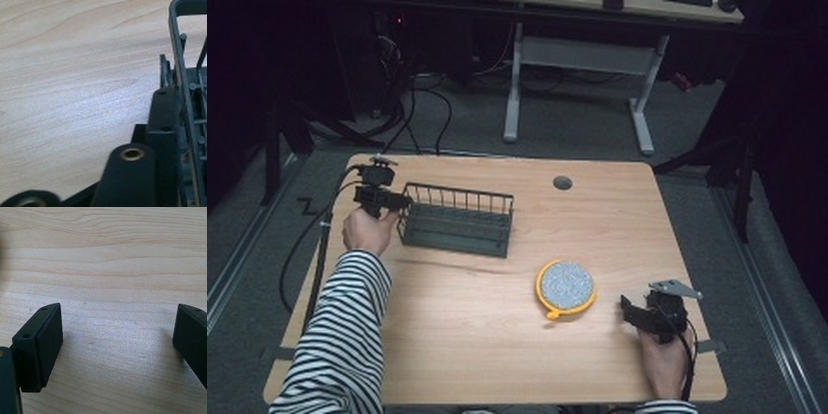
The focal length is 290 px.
| range to pixel x=113, y=69 (inches) | 8.4 |
| pixel x=98, y=137 depth (inches) | 7.9 |
| pixel x=103, y=139 distance to camera (inches) | 7.8 |
| deeper object, pixel x=120, y=170 vs pixel x=73, y=78 | pixel x=73, y=78 |
